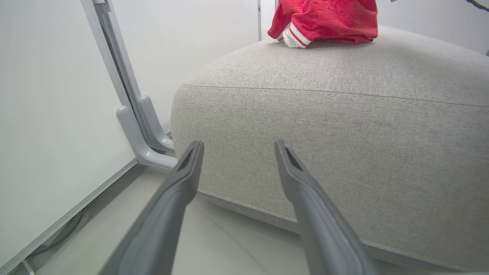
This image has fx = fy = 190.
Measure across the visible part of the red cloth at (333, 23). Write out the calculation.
Real span ≈ 18.5 cm
Endpoints: (272, 23), (376, 23)
Span in the image = 376 - 272 = 104 px
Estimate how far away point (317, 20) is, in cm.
29.0
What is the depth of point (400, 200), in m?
0.21
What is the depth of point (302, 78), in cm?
24.6
